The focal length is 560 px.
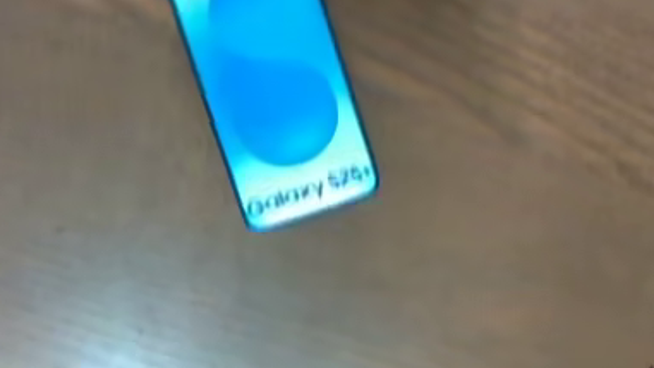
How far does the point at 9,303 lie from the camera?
277 millimetres

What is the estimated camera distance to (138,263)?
11.31 inches

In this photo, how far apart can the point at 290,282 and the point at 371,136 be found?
91 millimetres

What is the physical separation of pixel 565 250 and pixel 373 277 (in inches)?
4.75

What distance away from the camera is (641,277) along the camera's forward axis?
1.101ft

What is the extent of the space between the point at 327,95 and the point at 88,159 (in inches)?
4.89

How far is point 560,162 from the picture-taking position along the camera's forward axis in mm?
328

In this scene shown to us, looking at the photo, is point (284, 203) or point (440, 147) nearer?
point (284, 203)

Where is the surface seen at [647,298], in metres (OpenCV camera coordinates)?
(0.202, 0.072, 0.336)

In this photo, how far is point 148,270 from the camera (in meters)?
0.288

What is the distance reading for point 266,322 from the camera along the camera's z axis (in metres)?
0.297

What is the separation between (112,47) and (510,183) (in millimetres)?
228

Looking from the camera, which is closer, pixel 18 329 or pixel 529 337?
pixel 18 329

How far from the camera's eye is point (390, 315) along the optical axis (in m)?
0.308

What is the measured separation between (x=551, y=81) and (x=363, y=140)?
0.409 feet

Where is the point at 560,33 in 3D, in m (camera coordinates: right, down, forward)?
(0.140, -0.090, 0.331)

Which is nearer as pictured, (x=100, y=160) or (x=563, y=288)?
(x=100, y=160)

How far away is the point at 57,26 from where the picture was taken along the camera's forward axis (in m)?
0.285

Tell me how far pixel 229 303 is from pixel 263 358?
0.115 feet

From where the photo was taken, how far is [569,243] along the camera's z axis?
0.328 metres

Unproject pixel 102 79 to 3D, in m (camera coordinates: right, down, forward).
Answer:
(-0.112, -0.052, 0.287)
